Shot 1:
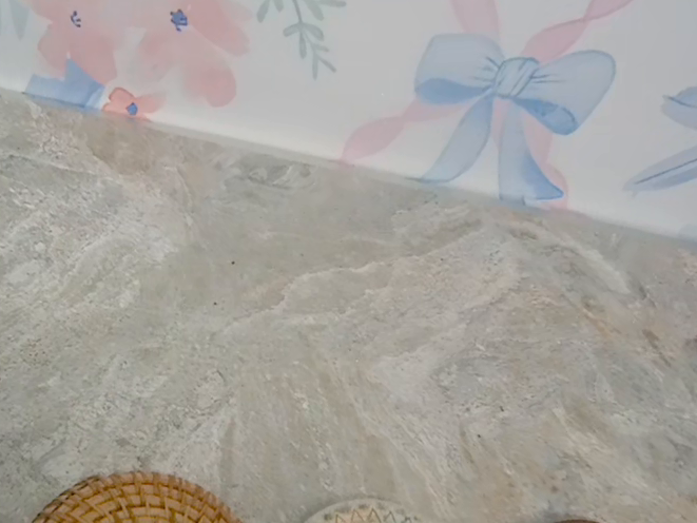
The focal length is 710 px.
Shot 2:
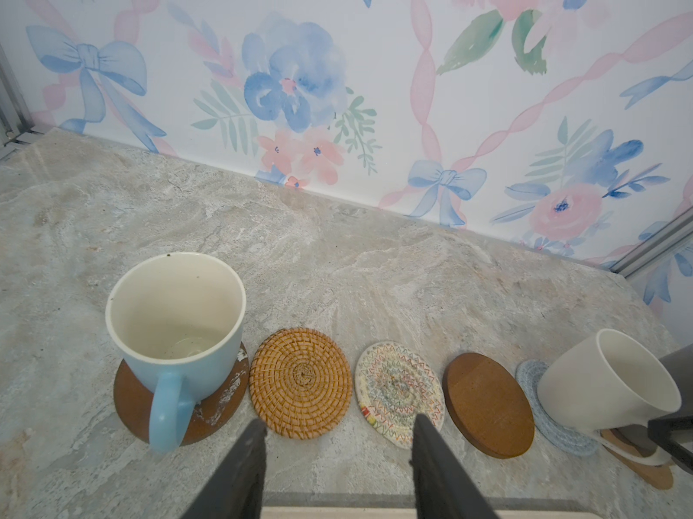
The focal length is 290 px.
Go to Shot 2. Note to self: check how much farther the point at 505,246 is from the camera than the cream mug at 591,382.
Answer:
The point at 505,246 is farther by 28.8 centimetres.
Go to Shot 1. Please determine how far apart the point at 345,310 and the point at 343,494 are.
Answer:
11.8 centimetres
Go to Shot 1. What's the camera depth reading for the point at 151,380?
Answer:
About 34.3 centimetres.
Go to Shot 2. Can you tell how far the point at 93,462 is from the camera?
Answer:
20.8 centimetres.
